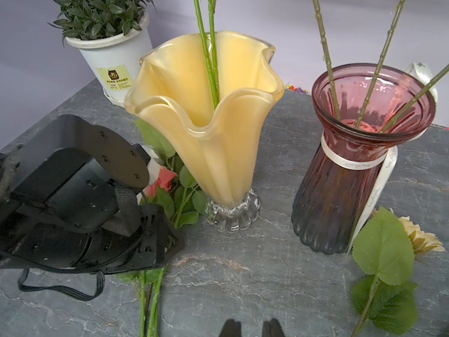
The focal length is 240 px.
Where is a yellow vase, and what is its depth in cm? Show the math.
Position in the image: (214, 138)
Edge pixels: (126, 109), (259, 136)
Apparent size = √((259 - 126)² + (136 - 109)²) = 136 px
True size ≈ 12.1 cm
Distance = focal length × true size / apparent size = 240 × 12.1 / 136 = 21.4 cm
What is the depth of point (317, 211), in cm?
29.8
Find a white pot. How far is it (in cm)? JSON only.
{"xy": [113, 55], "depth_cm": 48.0}
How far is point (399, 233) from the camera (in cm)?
29.4
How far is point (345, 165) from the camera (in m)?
0.235
